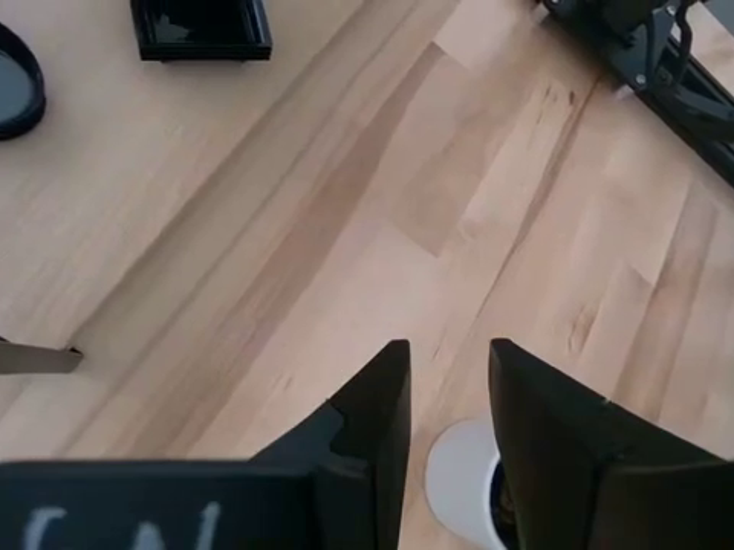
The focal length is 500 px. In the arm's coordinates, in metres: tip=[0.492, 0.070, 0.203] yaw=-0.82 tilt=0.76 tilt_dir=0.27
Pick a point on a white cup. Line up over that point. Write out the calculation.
White cup: pixel (459, 482)
Spot straight below the gripper: (285, 410)
Offset right in the picture: about 0.090 m
Offset up in the picture: about -0.039 m
Picture right, in the arm's axes = (cos(yaw), sin(yaw)) = (cos(-0.82), sin(-0.82)) = (0.682, -0.731)
Picture up, in the arm's axes = (-sin(yaw), cos(yaw)) = (0.731, 0.682)
Move = offset right * picture right + offset up * picture up = 0.090 * (0.682, -0.731) + (-0.039) * (0.731, 0.682) = (0.033, -0.092) m
New position = tip + move = (0.492, 0.070) + (0.033, -0.092) = (0.525, -0.022) m
Distance to move = sqrt(0.033^2 + (-0.092)^2) = 0.098 m
Already lined up (within 0.02 m)? 0.098 >= 0.02, so no
